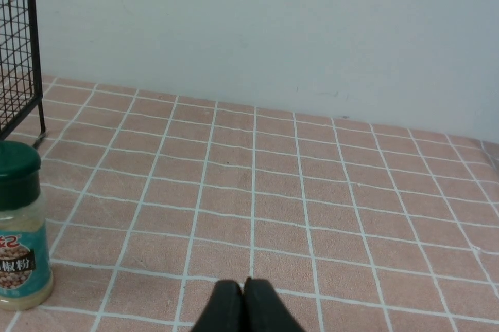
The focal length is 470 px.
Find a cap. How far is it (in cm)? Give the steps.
Location: (1, 165)
Edges: (1, 141), (1, 210)
Apparent span = 210 - 141 = 69 px
Real span: about 3.8 cm
Distance = focal length * real span / apparent span = 470 * 3.8 / 69 = 25.9 cm
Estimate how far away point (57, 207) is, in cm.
38.1
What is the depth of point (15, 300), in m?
0.29
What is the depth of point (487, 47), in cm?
53.6
